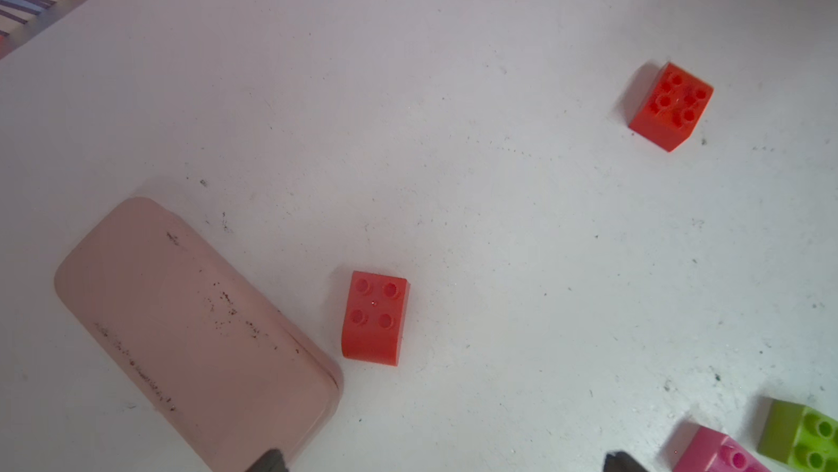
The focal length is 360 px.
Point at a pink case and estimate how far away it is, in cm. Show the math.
Location: (194, 337)
Opposite edges: (89, 232), (304, 447)
Size in the image = √((304 − 89)² + (447 − 232)²) = 304 px
True size ≈ 16.0 cm
Distance = focal length × true size ÷ size in the image = 360 × 16.0 ÷ 304 = 18.9 cm
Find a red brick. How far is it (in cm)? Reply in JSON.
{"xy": [376, 318], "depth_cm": 19.8}
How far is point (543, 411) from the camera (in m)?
0.21
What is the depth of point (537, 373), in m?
0.21
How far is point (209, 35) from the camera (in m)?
0.25
